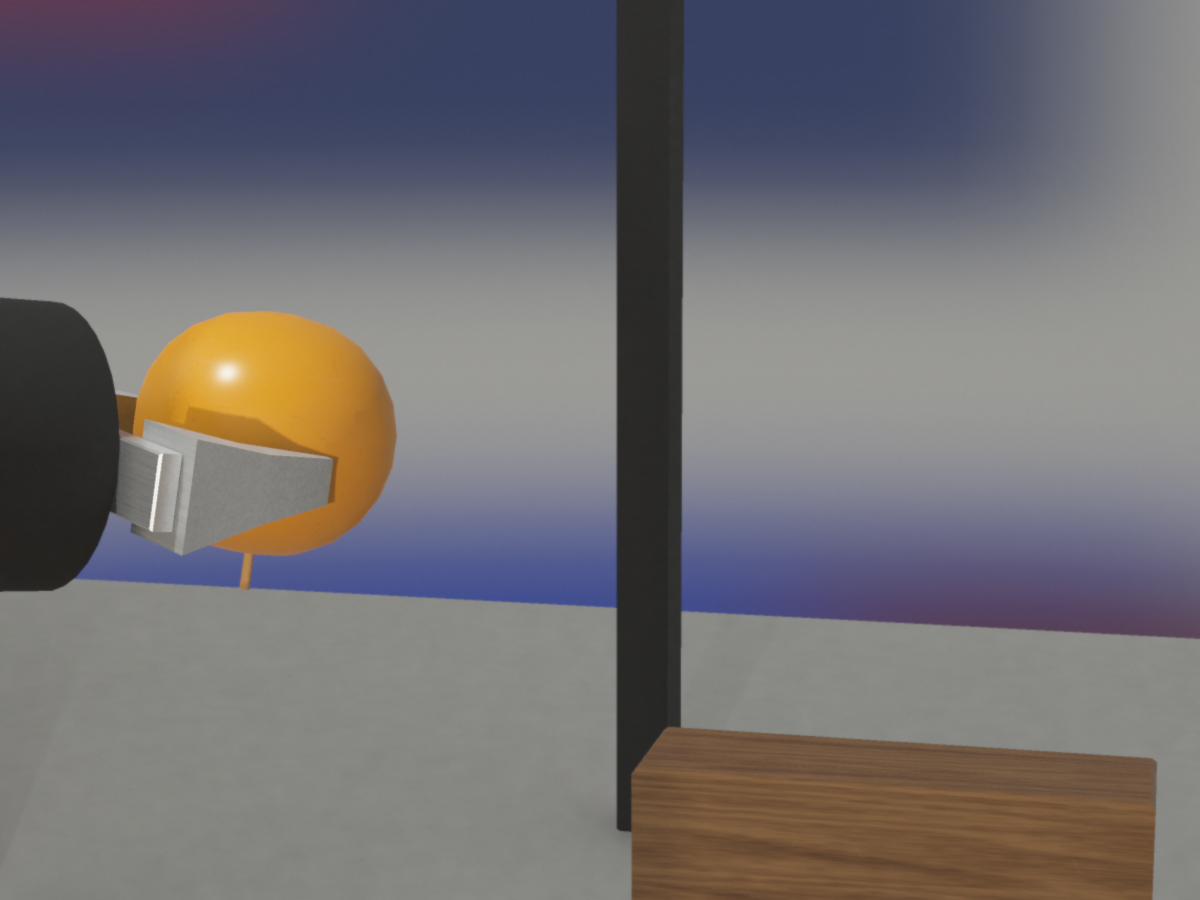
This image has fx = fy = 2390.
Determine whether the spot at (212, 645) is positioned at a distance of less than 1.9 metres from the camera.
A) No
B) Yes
A)
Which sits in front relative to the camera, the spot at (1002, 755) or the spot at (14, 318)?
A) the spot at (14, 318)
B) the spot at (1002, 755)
A)
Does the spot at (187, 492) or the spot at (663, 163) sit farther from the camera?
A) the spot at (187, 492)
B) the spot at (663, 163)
B)
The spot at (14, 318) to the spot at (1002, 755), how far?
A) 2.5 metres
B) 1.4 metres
B)
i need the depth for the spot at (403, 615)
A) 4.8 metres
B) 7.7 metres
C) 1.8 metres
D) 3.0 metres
A)
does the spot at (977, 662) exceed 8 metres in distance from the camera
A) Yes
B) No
B)
